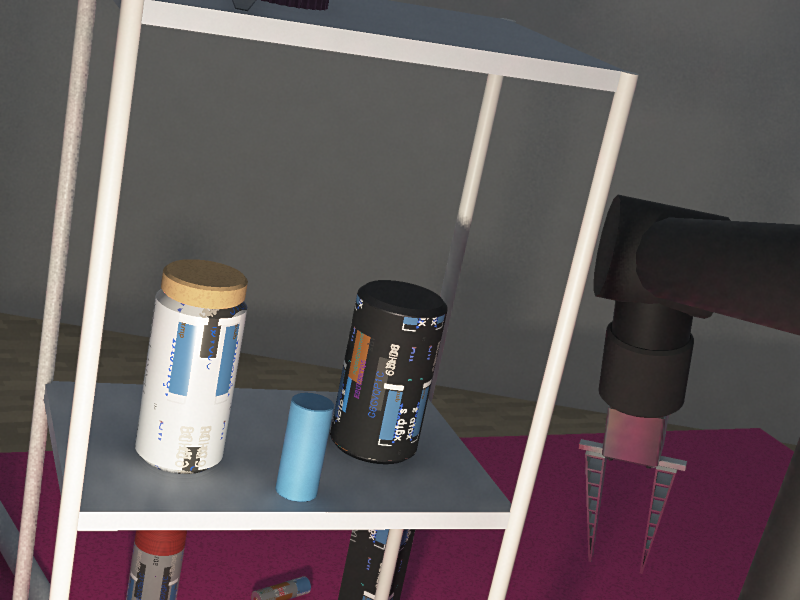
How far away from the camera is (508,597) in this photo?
4.639ft

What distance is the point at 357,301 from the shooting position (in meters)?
0.904

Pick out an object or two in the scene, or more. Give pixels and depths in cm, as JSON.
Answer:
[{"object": "bottle", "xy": [156, 564], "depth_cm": 119.0}, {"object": "can", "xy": [387, 371], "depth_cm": 89.4}]

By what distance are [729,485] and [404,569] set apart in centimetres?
78.2

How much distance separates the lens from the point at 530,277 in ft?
11.489

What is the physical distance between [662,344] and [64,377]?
2.379 m

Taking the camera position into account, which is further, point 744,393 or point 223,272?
point 744,393

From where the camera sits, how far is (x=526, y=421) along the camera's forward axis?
347.8 cm

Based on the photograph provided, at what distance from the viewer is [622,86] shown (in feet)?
2.594

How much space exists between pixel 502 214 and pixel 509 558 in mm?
2582

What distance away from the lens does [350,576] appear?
118.1 centimetres

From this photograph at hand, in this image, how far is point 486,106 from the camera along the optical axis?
0.976m

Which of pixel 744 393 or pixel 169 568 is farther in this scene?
pixel 744 393

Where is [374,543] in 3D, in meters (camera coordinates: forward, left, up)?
(1.161, 0.023, -0.223)

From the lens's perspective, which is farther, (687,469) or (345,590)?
(687,469)

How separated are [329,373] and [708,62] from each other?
51.90 inches

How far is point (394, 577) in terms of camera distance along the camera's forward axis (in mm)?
1172

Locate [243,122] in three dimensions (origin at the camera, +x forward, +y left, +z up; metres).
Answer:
(3.330, 0.412, 0.467)
